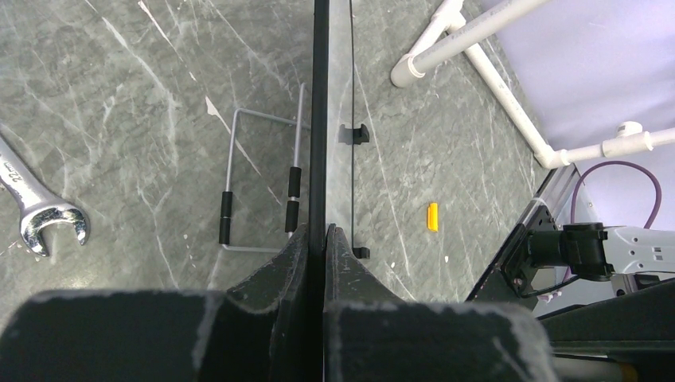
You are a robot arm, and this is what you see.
Query: How far does the spot at x=522, y=22 lie from the point of view of this shot? Roughly is fine.
Result: 697mm
Query: Is the spot at x=303, y=261 or the spot at x=488, y=270 the nearer one?
Result: the spot at x=303, y=261
Query: Depth comparison between the spot at x=645, y=356 and the spot at x=618, y=198: which is farther?
Result: the spot at x=618, y=198
Query: In the actual world, the spot at x=618, y=198 is how far from the spot at x=522, y=22? Roughly is fine.
Result: 449mm
